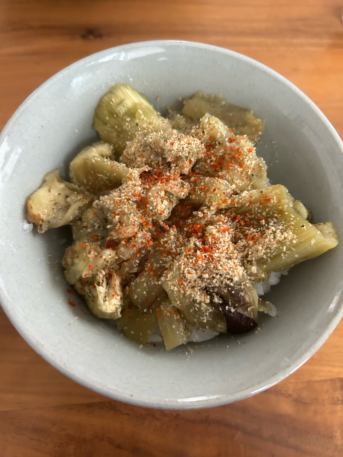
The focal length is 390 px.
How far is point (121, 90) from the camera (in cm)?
18.7
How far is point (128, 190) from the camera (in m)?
0.170
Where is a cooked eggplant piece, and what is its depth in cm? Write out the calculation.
Position in the image: (224, 114)
Edge pixels: (185, 99), (263, 129)
Size in pixels = sqrt((263 - 185)**2 + (129 - 99)**2) = 84 px
Real size ~ 4.1 cm
Distance = focal length * real size / size in pixels = 390 * 4.1 / 84 = 19.0 cm
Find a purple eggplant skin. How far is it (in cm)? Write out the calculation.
Position in the image: (236, 307)
Edge pixels: (218, 286), (252, 329)
Size in pixels = sqrt((252 - 218)**2 + (329 - 286)**2) = 55 px
Real size ~ 2.3 cm
Distance = focal length * real size / size in pixels = 390 * 2.3 / 55 = 16.3 cm
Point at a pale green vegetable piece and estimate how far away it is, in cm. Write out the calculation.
Position in the image: (291, 225)
Edge pixels: (245, 192), (316, 256)
Size in pixels = sqrt((316 - 245)**2 + (256 - 192)**2) = 96 px
Real size ~ 4.1 cm
Distance = focal length * real size / size in pixels = 390 * 4.1 / 96 = 16.7 cm
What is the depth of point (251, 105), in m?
0.195
